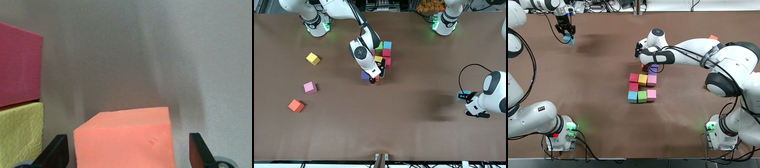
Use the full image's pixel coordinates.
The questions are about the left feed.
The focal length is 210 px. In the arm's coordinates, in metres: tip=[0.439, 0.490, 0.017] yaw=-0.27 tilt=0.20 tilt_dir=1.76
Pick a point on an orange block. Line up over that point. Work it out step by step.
Orange block: at (125, 149)
Where the gripper would land: (129, 136)
Offset right in the image ~ 0.004 m
Offset up in the image ~ 0.006 m, ignoring height (the point only appears below the landing spot because of the viewpoint)
Image right, in the arm's axes = (cos(yaw), sin(yaw)) = (cos(-0.27), sin(-0.27)) = (0.964, -0.267)
Image up, in the arm's axes = (-sin(yaw), cos(yaw)) = (0.267, 0.964)
Move = offset right * image right + offset up * image up = 0.004 * (0.964, -0.267) + 0.006 * (0.267, 0.964) = (0.005, 0.005) m
New position = tip + move = (0.439, 0.490) + (0.005, 0.005) = (0.444, 0.495) m
Distance to move = sqrt(0.005**2 + 0.005**2) = 0.007 m
Lined up to begin with (within 0.02 m)? 0.007 < 0.02, so yes
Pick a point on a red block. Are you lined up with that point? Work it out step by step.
Red block: at (3, 64)
Where the gripper would land: (129, 136)
Offset right in the image ~ -0.086 m
Offset up in the image ~ 0.058 m
Image right, in the arm's axes = (cos(yaw), sin(yaw)) = (cos(-0.27), sin(-0.27)) = (0.964, -0.267)
Image up, in the arm's axes = (-sin(yaw), cos(yaw)) = (0.267, 0.964)
Move = offset right * image right + offset up * image up = -0.086 * (0.964, -0.267) + 0.058 * (0.267, 0.964) = (-0.067, 0.079) m
New position = tip + move = (0.439, 0.490) + (-0.067, 0.079) = (0.372, 0.569) m
Distance to move = sqrt((-0.067)**2 + 0.079**2) = 0.104 m
Lined up (within 0.02 m)? 0.104 >= 0.02, so no
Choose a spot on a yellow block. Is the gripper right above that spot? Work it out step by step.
Yellow block: at (3, 138)
Where the gripper would land: (129, 136)
Offset right in the image ~ -0.086 m
Offset up in the image ~ 0.005 m
Image right, in the arm's axes = (cos(yaw), sin(yaw)) = (cos(-0.27), sin(-0.27)) = (0.964, -0.267)
Image up, in the arm's axes = (-sin(yaw), cos(yaw)) = (0.267, 0.964)
Move = offset right * image right + offset up * image up = -0.086 * (0.964, -0.267) + 0.005 * (0.267, 0.964) = (-0.082, 0.028) m
New position = tip + move = (0.439, 0.490) + (-0.082, 0.028) = (0.357, 0.518) m
Distance to move = sqrt((-0.082)**2 + 0.028**2) = 0.087 m
Lined up (within 0.02 m)? 0.087 >= 0.02, so no
